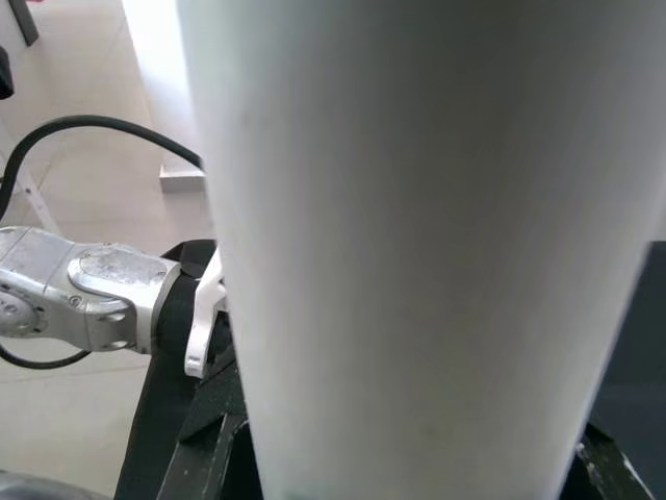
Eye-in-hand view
Which is closest to the camera between the spot at pixel (103, 297) and the spot at pixel (457, 211)?
spot at pixel (457, 211)
Where along the depth axis is the spot at pixel (60, 267), counting from the camera (centimeters)? Digits only.
25.3
Tell me the distance between the camera and the spot at pixel (638, 104). (Unit: centimeters) Digits only.
3.7
I'd like the distance from the camera to the spot at pixel (540, 347). (Unit: centimeters) Digits only.
4.6
what is distance of the spot at pixel (597, 105) to the camera
(Unit: centimeters) Digits only.
3.6
how far away is the spot at pixel (543, 320) from the camera in this shot
(Unit: centimeters) Digits only.
4.4
